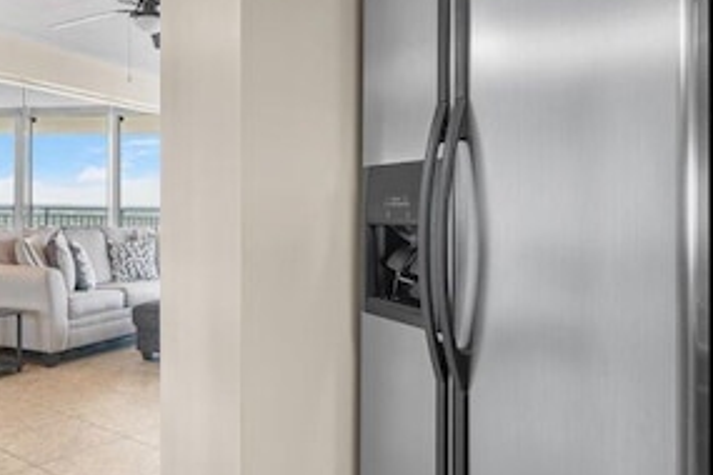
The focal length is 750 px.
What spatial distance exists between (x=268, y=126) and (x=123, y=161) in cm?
637

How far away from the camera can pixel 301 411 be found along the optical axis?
213 centimetres

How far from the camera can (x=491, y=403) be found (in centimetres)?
162

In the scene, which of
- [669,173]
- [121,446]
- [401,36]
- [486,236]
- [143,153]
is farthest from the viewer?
[143,153]

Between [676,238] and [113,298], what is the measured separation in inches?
205

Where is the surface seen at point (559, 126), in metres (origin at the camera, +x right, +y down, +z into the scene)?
(0.36, -0.21, 1.42)

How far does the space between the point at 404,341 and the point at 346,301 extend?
298 mm

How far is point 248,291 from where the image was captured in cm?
200

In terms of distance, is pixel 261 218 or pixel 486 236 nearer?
pixel 486 236

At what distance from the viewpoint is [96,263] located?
20.5ft

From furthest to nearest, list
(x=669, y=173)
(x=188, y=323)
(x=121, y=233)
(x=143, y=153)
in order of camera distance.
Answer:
(x=143, y=153)
(x=121, y=233)
(x=188, y=323)
(x=669, y=173)

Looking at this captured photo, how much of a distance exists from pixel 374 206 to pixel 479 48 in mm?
595

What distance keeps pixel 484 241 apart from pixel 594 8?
502 millimetres

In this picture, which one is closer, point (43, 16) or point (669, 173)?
point (669, 173)

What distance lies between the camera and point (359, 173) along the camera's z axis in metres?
2.19

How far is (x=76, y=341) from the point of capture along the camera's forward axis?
5446mm

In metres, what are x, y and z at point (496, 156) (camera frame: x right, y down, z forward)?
(0.28, -0.17, 1.57)

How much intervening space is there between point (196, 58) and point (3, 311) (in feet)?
11.9

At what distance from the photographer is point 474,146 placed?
64.0 inches

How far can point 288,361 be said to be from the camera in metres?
2.09

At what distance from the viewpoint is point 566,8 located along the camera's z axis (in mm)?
1399

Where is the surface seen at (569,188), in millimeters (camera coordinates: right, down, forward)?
(373, -92, 1409)

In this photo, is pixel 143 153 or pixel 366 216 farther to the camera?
pixel 143 153
